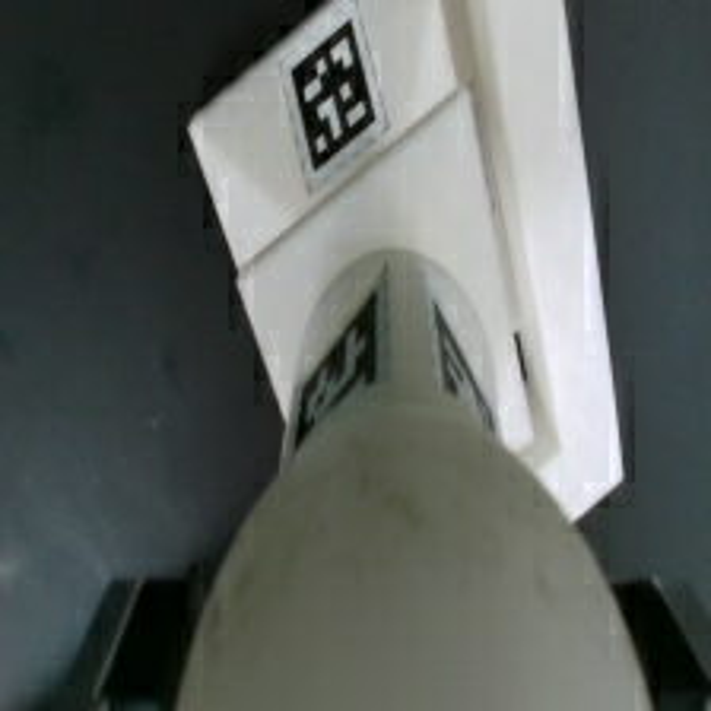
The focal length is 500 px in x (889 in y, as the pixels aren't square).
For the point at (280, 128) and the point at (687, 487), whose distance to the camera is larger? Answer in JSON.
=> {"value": "point at (687, 487)"}
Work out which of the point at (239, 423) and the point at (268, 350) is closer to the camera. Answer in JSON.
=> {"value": "point at (268, 350)"}
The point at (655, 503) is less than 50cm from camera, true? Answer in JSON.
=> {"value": true}
